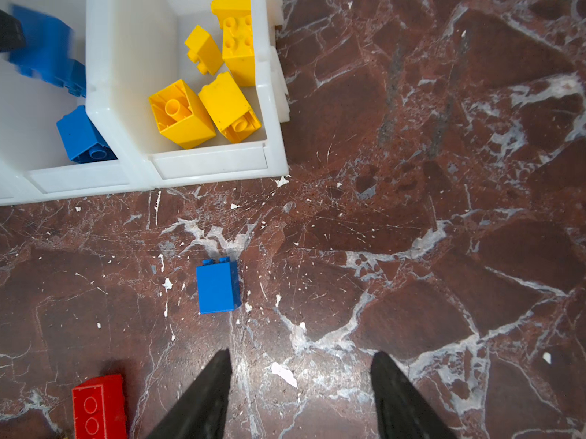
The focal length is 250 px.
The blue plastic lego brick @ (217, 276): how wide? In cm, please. 3.6 cm
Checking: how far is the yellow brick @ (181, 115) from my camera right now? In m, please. 0.202 m
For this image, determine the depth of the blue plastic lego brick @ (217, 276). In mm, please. 213 mm
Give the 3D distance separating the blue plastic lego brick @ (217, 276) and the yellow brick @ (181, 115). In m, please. 0.129 m
